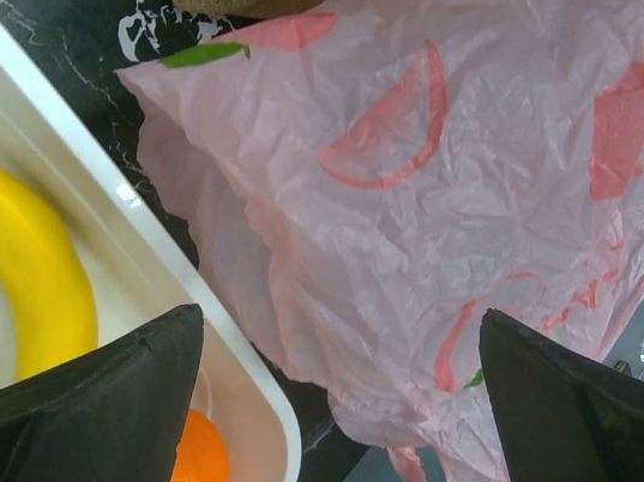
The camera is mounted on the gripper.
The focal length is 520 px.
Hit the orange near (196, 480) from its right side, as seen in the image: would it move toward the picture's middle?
no
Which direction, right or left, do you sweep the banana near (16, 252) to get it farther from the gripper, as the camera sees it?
left
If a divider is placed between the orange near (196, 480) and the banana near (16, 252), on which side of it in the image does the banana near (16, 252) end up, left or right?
left
